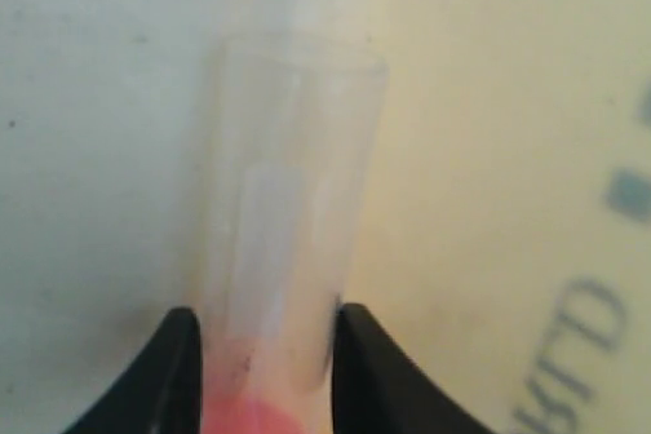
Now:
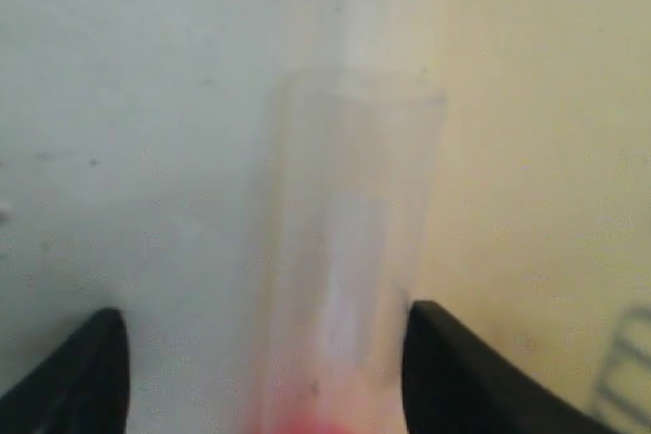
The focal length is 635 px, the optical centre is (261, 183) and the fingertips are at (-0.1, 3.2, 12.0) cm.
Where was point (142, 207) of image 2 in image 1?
[69, 175]
